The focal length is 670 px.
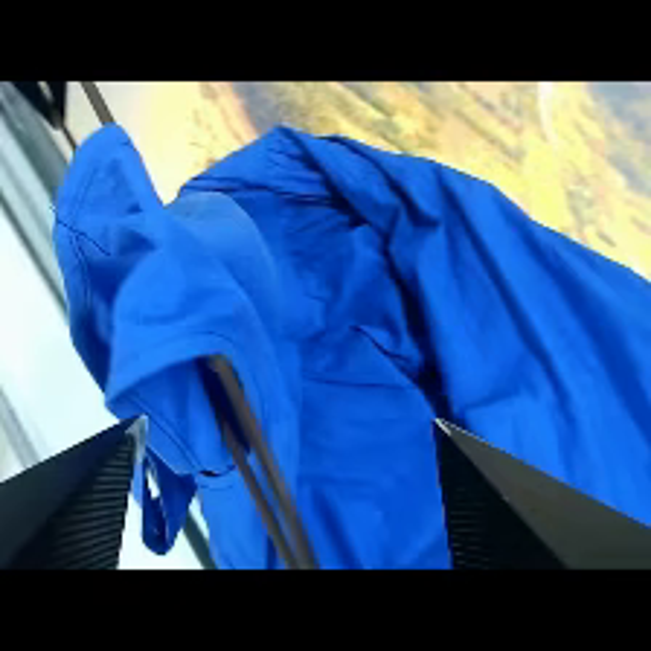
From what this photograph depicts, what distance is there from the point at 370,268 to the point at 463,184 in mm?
97

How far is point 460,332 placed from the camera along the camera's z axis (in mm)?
502

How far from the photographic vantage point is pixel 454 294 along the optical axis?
0.511 metres

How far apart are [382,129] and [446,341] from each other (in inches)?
7.42

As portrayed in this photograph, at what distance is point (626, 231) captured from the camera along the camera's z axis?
19.71 inches

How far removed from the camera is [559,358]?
488 mm

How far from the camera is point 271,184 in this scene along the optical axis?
560mm

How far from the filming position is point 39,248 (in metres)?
0.585

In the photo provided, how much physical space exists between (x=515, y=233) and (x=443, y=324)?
0.304 ft

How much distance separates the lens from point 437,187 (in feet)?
1.744

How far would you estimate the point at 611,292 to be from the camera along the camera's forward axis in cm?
49.4

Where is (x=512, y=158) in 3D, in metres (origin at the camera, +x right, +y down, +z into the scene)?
(0.182, -0.158, 0.526)

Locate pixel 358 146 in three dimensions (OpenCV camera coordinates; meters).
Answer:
(0.063, -0.176, 0.551)

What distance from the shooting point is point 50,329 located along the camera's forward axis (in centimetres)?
56.9

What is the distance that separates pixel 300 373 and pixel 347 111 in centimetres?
22.6

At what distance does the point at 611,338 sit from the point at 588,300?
3.2 centimetres

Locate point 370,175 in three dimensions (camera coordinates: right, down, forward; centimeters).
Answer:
(7.2, -15.0, 54.5)

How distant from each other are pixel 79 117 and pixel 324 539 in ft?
1.393
